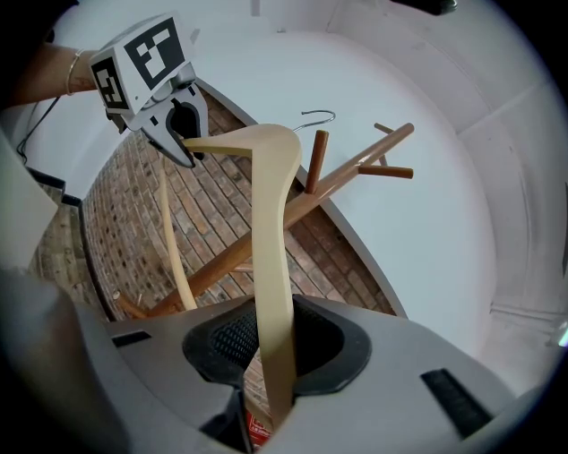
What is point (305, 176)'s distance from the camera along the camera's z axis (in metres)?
0.423

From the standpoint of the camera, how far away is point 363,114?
42.8 cm

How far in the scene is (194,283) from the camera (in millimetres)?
177

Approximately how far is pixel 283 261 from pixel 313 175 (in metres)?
0.134

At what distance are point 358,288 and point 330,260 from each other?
0.609 ft

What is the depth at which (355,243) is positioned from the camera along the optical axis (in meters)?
0.423

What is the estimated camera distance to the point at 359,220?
37.9 cm

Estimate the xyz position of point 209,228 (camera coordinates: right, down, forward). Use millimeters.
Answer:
(-294, 7, 494)

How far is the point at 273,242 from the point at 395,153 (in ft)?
2.030

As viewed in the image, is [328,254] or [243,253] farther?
[328,254]

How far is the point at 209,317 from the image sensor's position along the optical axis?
64mm

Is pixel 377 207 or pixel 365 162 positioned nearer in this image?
pixel 365 162

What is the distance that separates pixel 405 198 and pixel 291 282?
52.7 centimetres

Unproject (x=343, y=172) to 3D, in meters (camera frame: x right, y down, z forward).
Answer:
(0.098, -0.090, 0.203)

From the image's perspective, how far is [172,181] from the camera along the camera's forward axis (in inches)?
19.84

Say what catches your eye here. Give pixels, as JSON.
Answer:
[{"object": "hook", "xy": [328, 120]}]

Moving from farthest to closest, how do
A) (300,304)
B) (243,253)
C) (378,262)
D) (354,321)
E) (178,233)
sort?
(178,233), (378,262), (243,253), (300,304), (354,321)

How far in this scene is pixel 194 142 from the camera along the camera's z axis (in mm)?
147
